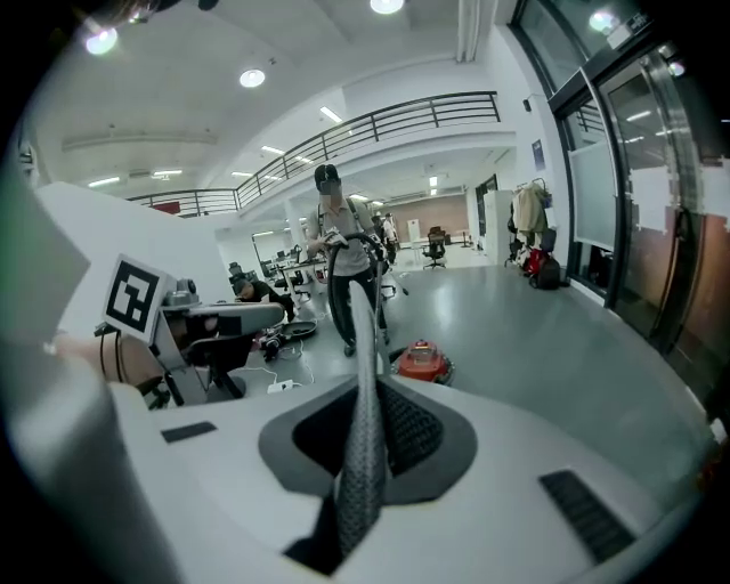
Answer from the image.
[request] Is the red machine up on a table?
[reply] No, the red machine is on the floor.
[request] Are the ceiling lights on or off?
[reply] The ceiling lights are on.
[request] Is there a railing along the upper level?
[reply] Yes, a dark railing runs along the upper level.
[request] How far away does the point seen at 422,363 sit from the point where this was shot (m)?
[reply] 0.8 meters.
